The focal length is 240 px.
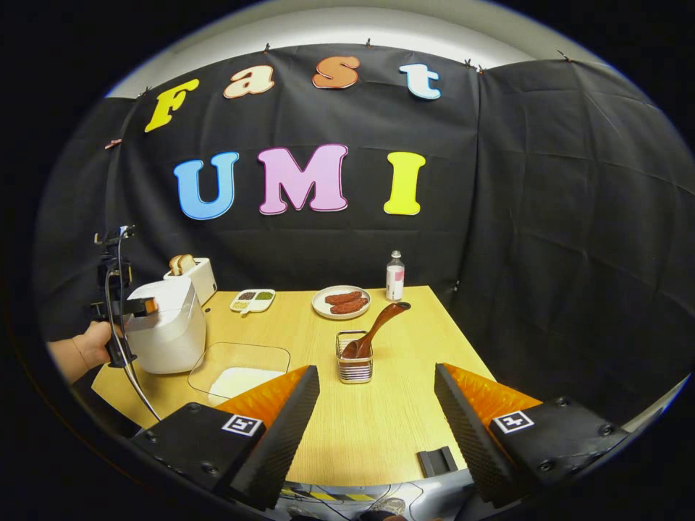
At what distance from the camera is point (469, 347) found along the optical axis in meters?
0.50

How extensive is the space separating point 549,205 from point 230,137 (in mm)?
1284

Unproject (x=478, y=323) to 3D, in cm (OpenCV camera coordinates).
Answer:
(62.5, 35.0, 95.9)

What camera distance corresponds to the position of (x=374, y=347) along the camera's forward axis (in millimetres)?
554

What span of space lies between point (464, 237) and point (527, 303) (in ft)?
1.54

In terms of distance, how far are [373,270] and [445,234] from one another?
38.4 cm

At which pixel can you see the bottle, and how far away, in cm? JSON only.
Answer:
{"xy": [395, 276], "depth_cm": 74.6}

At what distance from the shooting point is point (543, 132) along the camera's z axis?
0.52 metres

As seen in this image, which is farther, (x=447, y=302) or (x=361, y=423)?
(x=447, y=302)

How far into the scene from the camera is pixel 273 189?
2.829 feet

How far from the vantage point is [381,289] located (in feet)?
2.88

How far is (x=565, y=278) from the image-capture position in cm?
52.5

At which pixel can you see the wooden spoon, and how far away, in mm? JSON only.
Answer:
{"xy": [374, 328], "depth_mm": 440}

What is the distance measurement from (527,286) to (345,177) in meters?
0.87

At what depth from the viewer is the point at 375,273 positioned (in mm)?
1021

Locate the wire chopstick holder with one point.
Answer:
(355,366)

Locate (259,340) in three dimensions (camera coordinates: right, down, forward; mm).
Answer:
(-256, 252, 593)

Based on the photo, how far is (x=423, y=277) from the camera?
3.462ft

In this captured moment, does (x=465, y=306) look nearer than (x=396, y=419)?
No

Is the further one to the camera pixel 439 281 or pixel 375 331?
pixel 439 281
